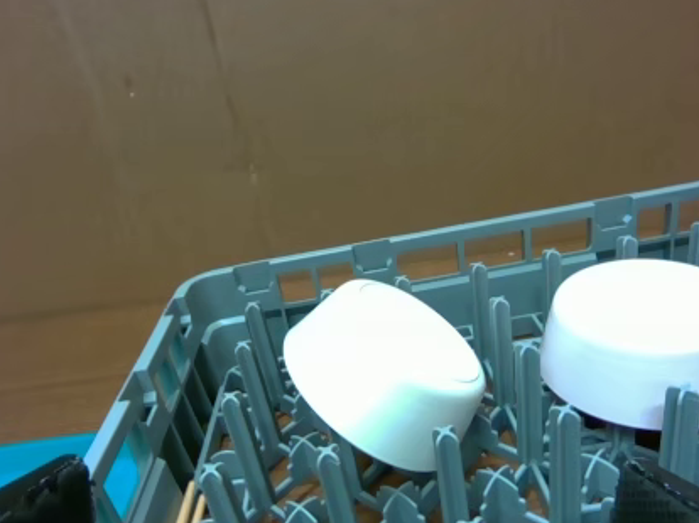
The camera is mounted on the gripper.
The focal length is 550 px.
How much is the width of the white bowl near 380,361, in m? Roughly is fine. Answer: 0.10
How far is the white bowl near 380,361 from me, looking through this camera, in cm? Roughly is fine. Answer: 27
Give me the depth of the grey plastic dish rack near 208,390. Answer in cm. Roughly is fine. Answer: 42
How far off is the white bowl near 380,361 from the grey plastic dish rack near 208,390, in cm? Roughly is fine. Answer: 20
